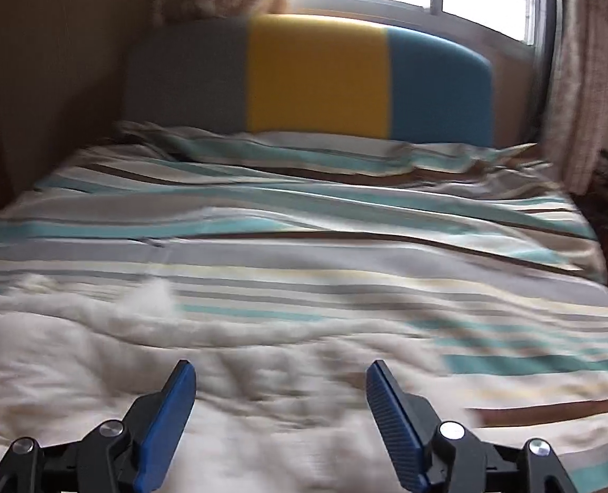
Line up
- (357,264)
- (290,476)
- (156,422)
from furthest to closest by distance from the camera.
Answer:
1. (357,264)
2. (290,476)
3. (156,422)

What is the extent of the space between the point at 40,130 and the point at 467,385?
1.701 m

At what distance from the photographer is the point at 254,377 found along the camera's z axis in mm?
175

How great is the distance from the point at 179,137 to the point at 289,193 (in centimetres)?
41.9

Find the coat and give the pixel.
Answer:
[68, 371]

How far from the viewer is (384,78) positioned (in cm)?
79.7

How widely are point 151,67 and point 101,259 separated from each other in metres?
0.715

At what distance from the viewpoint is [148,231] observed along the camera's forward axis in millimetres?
432

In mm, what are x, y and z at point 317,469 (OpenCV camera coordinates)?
(8, 104, 128)

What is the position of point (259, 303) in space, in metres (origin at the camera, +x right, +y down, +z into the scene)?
(-0.037, 0.048, 0.269)

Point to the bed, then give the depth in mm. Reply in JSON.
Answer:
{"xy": [331, 249], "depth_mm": 331}

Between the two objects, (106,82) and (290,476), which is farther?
(106,82)

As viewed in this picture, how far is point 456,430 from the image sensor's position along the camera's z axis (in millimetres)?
69

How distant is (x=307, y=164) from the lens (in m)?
0.772

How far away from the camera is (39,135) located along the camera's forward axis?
107.4 centimetres

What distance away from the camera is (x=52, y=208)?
0.452 meters

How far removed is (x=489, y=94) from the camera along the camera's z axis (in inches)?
33.61

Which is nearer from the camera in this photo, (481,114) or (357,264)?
(357,264)

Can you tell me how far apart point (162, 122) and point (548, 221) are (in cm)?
98.7
